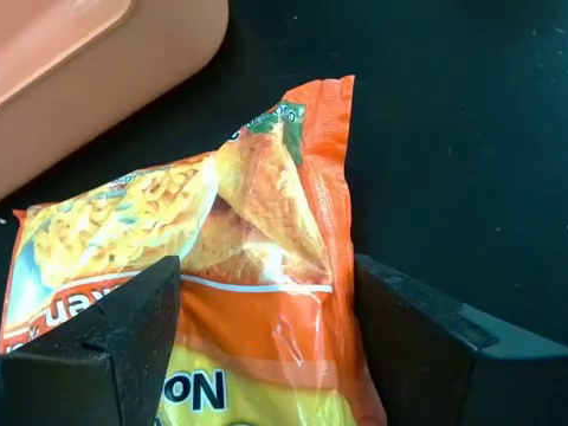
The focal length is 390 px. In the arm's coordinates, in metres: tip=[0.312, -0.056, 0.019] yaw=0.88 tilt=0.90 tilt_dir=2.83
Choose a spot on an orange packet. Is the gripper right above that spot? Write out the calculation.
Orange packet: pixel (217, 379)
Going straight down, the gripper lands at: (274, 277)
Offset right in the picture ≈ -0.013 m
Offset up in the picture ≈ -0.027 m
Picture right, in the arm's axes = (cos(yaw), sin(yaw)) = (cos(0.88), sin(0.88)) = (0.637, 0.771)
Picture up, in the arm's axes = (-sin(yaw), cos(yaw)) = (-0.771, 0.637)
Move = offset right × picture right + offset up × picture up = -0.013 × (0.637, 0.771) + (-0.027) × (-0.771, 0.637) = (0.013, -0.027) m
Goal = tip + move = (0.312, -0.056) + (0.013, -0.027) = (0.325, -0.083) m
Distance to move = √(0.013² + (-0.027)²) = 0.030 m
Lined up (within 0.02 m)? 0.030 ≥ 0.02, so no
